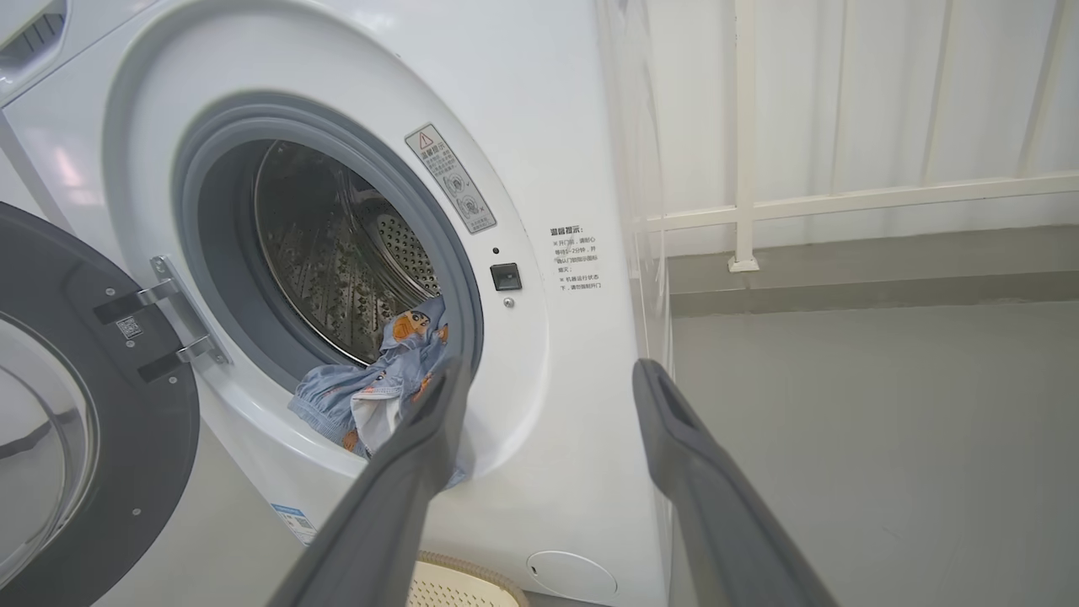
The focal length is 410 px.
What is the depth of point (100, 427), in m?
0.404
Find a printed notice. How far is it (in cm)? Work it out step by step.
Pixel: (575, 251)
Edge pixels: (571, 225), (579, 291)
Span in pixels = √((579 − 571)² + (291 − 225)²) = 66 px
Actual span ≈ 4.6 cm
Depth = focal length × actual span / span in pixels = 410 × 4.6 / 66 = 28.6 cm
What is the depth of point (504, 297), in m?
0.335
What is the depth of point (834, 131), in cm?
92.7
